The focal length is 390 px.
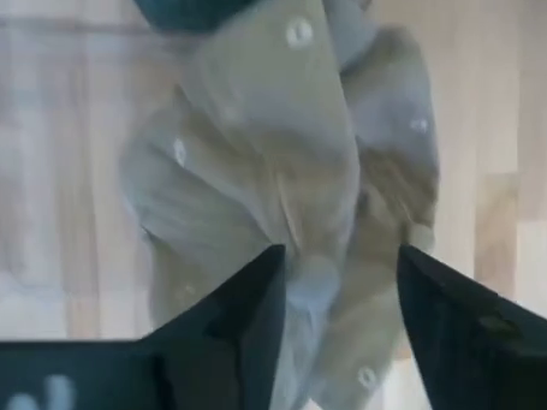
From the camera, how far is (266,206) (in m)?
0.12

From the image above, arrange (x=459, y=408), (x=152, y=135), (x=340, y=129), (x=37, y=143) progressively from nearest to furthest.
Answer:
(x=459, y=408)
(x=340, y=129)
(x=152, y=135)
(x=37, y=143)

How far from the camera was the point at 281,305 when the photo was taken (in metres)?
0.10

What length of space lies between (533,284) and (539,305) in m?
0.03

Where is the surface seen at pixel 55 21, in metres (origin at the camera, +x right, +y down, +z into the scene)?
(-0.153, -0.130, 0.289)

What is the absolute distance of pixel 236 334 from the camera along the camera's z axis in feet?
0.21

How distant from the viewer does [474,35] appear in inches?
13.77

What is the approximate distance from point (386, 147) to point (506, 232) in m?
0.24

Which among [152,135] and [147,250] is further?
[147,250]

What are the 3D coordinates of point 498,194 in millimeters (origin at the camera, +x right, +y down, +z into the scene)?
(217, -11, 363)

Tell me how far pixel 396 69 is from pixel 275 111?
3.15 inches

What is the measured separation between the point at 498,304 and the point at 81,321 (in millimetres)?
303

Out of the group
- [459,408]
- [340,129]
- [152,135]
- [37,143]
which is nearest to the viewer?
[459,408]

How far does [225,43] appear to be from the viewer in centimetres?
13.2

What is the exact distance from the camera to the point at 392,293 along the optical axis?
0.18 meters

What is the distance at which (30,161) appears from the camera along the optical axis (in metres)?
0.29

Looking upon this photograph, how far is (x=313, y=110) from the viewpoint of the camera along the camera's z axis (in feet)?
0.39

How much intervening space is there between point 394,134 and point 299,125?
3.50 inches

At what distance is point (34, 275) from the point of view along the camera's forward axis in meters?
0.29

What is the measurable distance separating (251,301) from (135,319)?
0.859 ft

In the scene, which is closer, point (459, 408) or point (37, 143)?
point (459, 408)

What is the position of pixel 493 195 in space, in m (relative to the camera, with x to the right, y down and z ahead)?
(0.211, -0.009, 0.362)
